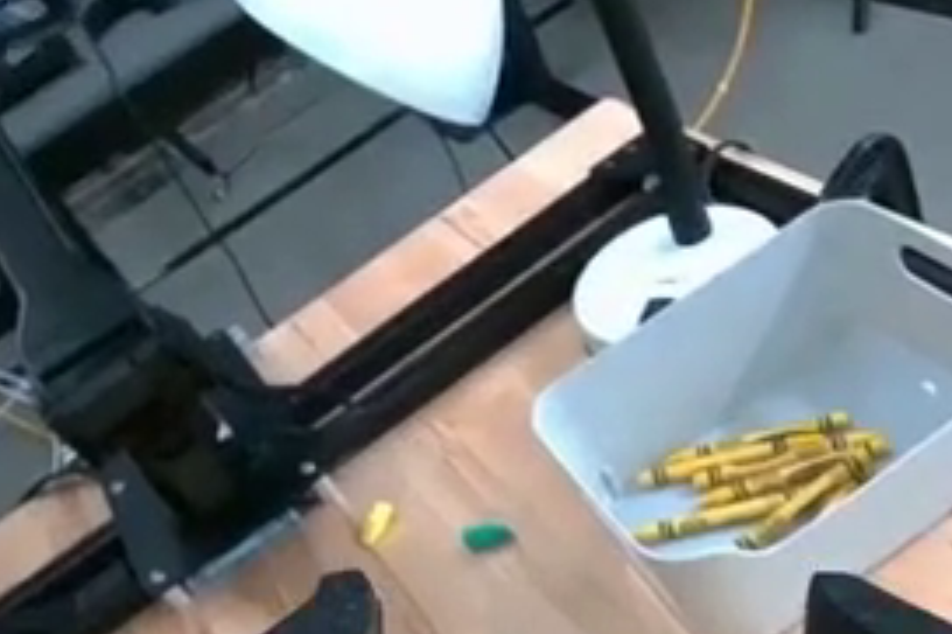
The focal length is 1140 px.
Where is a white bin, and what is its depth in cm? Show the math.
Location: (827, 327)
Endpoints: (720, 277), (908, 539)
Size in pixels = √((908 − 720)² + (539 − 277)²) = 322 px
Actual size ≈ 15.5 cm
Distance from the camera = focal length × actual size / size in pixels = 1140 × 15.5 / 322 = 54.9 cm
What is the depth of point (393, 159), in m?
2.807
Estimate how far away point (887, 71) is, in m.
2.264
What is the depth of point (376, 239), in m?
2.549
